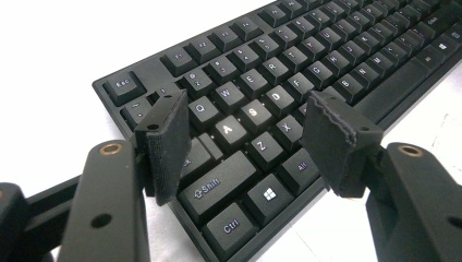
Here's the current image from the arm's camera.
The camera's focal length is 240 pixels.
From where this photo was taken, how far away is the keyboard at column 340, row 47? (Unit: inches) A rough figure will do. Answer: 7in, roughly.
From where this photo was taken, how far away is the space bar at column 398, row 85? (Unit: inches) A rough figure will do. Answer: 6in, roughly.
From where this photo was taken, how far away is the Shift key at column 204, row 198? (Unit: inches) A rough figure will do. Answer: 4in, roughly.
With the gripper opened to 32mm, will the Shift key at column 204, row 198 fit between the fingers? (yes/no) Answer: yes
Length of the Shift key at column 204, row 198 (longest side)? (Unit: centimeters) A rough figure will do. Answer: around 4cm
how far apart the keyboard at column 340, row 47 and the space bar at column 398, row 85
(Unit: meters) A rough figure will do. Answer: approx 0.05m
